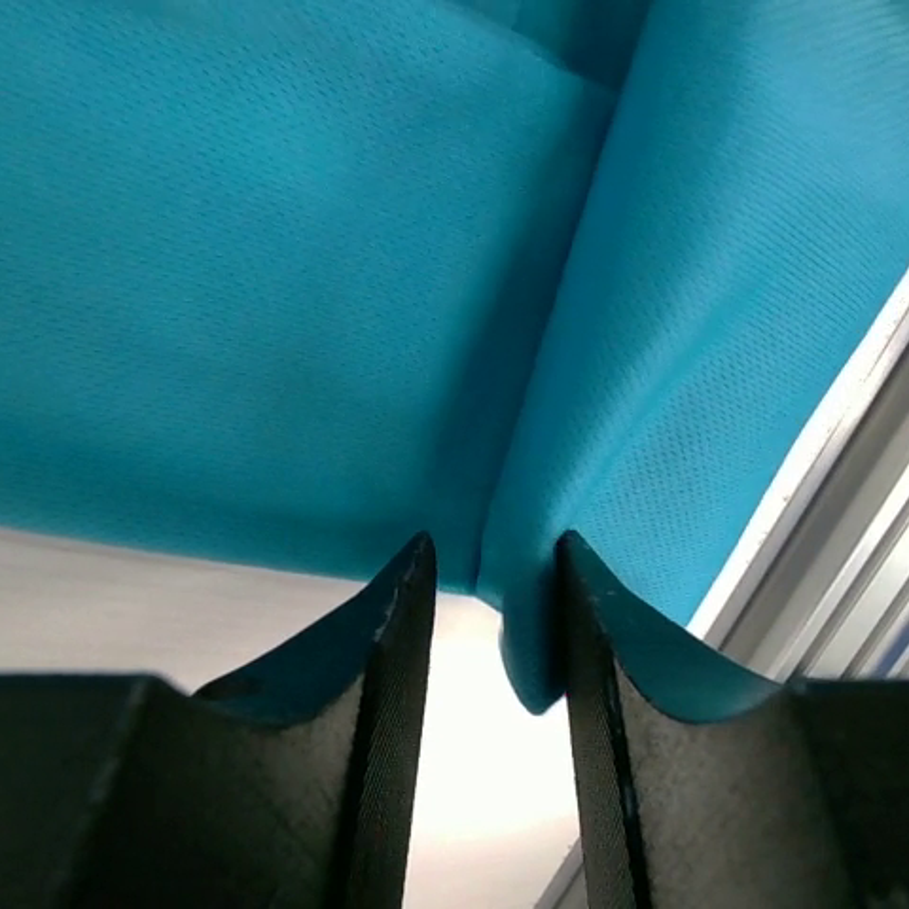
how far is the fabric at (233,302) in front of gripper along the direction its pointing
19 millimetres
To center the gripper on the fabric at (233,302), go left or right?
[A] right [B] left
[B] left
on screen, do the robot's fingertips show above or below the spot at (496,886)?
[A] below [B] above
[B] above
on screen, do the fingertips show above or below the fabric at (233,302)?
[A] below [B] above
[A] below
